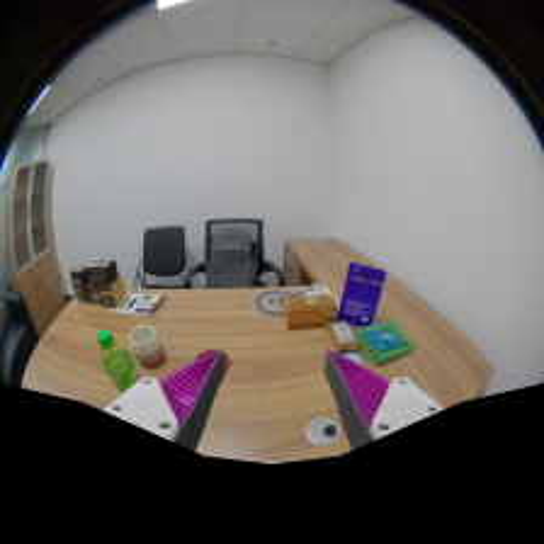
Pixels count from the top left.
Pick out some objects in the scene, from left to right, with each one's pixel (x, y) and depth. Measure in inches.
black box: [98, 270], 21.9 in
brown cardboard box: [112, 295], 23.6 in
green plastic bottle: [117, 360], 9.6 in
ceramic cup: [146, 346], 15.6 in
black office chair: [163, 248], 58.1 in
black office chair: [234, 248], 53.0 in
wooden cabinet: [295, 273], 50.9 in
brown cardboard box: [299, 312], 23.2 in
green wipes package: [363, 285], 23.5 in
green wipes package: [384, 341], 19.7 in

